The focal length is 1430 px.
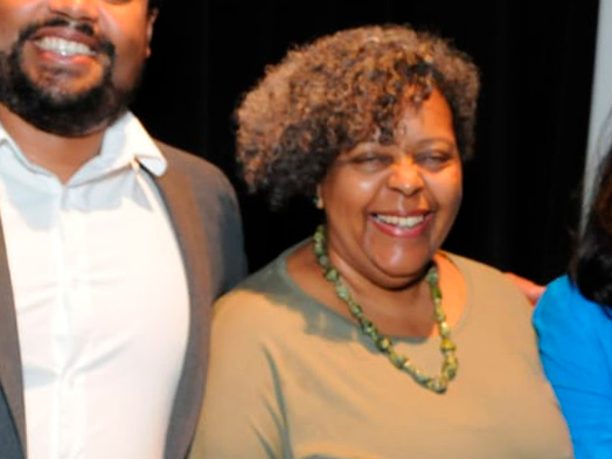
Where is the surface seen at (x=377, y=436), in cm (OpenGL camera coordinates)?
(10, -28, -194)

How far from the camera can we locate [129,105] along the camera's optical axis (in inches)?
89.1

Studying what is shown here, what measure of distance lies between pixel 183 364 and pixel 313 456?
0.28m

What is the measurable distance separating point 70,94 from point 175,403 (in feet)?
1.55

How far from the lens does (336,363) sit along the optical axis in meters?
2.00

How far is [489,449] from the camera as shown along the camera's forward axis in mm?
1975

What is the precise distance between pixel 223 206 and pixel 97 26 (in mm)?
376

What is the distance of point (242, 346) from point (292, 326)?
8cm

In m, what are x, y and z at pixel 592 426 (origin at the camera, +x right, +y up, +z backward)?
(0.43, -0.30, -2.10)

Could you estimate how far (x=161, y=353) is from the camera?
6.86 ft

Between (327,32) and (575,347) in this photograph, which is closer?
(575,347)

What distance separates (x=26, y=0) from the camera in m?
2.15

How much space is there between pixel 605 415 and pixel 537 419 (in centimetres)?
12

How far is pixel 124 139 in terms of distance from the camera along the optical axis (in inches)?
87.8

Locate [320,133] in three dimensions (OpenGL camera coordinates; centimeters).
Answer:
(2, 14, -209)

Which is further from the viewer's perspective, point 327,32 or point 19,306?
point 327,32

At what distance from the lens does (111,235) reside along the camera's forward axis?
2.15 m

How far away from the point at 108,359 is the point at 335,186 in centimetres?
41

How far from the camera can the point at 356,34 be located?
216 cm

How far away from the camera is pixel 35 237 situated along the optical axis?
6.90 ft

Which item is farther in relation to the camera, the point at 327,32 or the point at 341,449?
the point at 327,32
